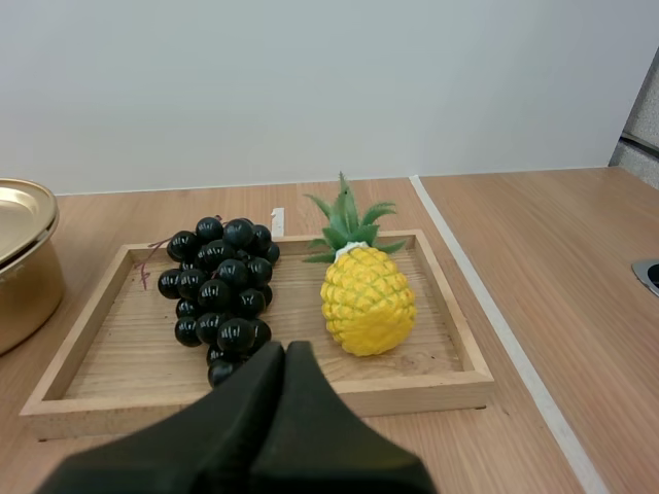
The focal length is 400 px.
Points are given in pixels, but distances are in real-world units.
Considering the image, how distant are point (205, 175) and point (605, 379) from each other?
1.395 feet

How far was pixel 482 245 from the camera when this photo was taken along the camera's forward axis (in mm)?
372

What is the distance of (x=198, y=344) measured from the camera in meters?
0.24

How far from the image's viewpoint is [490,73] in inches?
16.82

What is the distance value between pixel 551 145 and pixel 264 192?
35.2cm

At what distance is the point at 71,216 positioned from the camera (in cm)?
42.6

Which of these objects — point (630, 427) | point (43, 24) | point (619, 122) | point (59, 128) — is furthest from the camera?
point (619, 122)

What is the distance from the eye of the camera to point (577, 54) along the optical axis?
423 millimetres

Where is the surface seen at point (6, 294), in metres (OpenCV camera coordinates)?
(-0.212, 0.029, 0.255)

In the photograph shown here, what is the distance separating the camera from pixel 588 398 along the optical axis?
0.789 ft

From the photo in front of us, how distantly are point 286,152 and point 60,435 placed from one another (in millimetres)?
337

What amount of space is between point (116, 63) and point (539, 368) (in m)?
0.46

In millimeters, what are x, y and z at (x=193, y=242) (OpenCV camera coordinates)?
(-104, -6, 294)

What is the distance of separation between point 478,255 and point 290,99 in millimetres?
251

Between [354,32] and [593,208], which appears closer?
[354,32]

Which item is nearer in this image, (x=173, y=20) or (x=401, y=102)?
(x=173, y=20)

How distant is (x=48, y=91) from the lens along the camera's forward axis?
0.40m

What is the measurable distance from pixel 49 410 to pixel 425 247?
0.27 m

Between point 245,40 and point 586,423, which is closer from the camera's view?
point 586,423

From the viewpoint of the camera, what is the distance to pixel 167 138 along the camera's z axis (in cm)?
43.8

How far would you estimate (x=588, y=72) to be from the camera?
436 millimetres

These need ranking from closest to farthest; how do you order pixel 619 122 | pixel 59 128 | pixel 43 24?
1. pixel 43 24
2. pixel 59 128
3. pixel 619 122

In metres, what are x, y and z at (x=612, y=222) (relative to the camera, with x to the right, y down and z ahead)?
(0.281, -0.028, 0.400)
